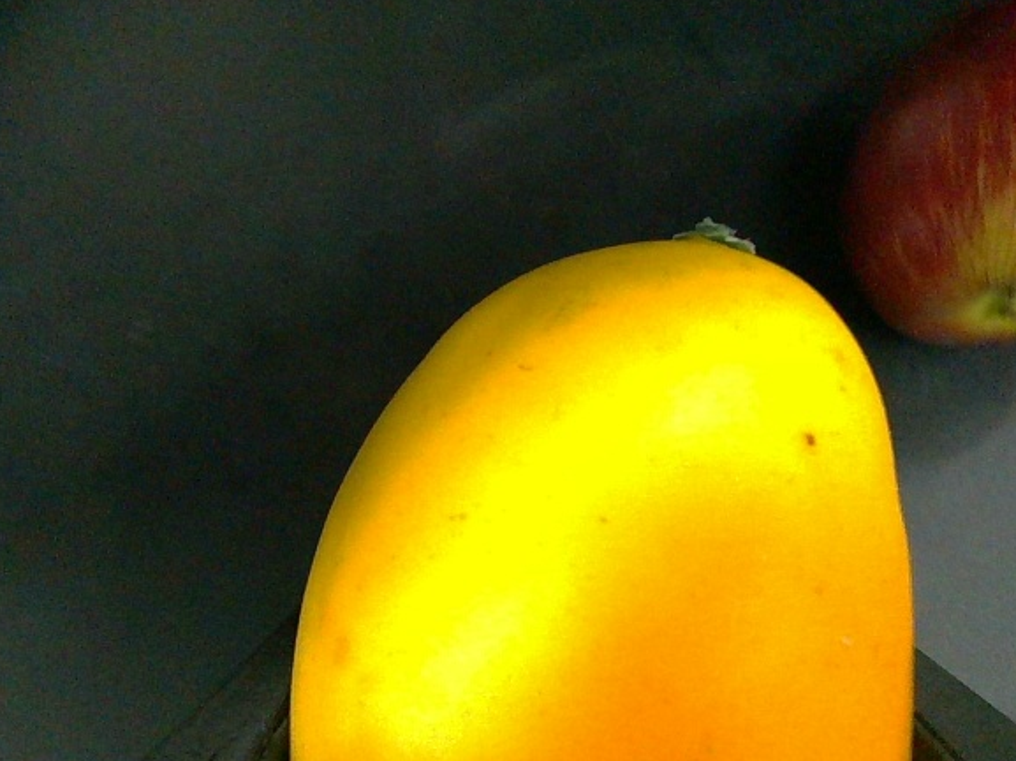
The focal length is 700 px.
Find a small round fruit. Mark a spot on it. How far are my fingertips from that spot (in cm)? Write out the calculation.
Where the fingertips would meet: at (547, 576), depth ≈ 10.0 cm
Small round fruit: at (957, 162), depth ≈ 14.5 cm
Ahead = object depth - fingertip depth = 14.5 - 10.0 = 4.5 cm
Right of the fingertips ≈ 8.9 cm
Down from the fingertips ≈ -7.6 cm
Total distance = sqrt(ahead^2 + right^2 + down^2) = sqrt(4.5^2 + 8.9^2 + (-7.6)^2) = 12.5 cm
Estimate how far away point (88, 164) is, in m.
0.288
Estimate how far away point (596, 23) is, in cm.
24.0
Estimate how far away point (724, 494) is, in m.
0.062
